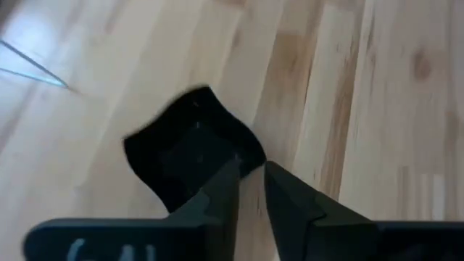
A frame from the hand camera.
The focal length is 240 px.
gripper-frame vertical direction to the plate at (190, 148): Down.
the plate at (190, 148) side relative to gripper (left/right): Left.
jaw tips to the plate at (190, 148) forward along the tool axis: 9.7 cm.
